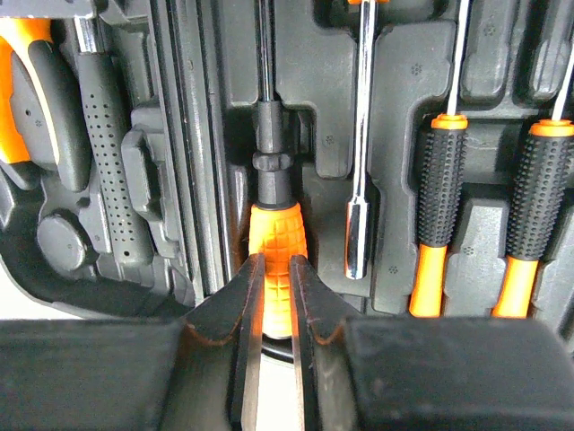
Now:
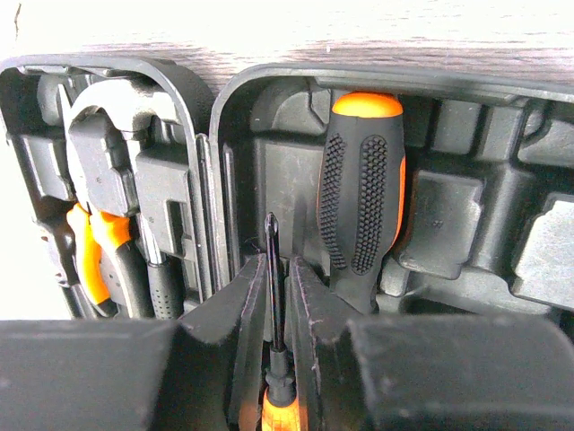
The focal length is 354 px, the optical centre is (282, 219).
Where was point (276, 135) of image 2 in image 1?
out of view
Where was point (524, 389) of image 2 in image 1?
on the gripper
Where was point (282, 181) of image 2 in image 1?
out of view
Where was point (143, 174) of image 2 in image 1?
out of view
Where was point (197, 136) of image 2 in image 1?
out of view
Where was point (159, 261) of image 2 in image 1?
[95, 54]
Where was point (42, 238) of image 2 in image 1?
out of view
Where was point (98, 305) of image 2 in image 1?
[11, 165]
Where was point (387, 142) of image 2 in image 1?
out of view
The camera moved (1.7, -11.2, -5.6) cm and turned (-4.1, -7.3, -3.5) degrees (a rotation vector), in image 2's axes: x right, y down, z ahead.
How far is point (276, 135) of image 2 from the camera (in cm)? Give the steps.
Same point in image 1: out of view, so can't triangulate
Estimated depth ≈ 15.0 cm
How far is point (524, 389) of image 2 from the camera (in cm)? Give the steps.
Same point in image 1: it moves with the camera, so can't triangulate
Estimated depth ≈ 3.0 cm
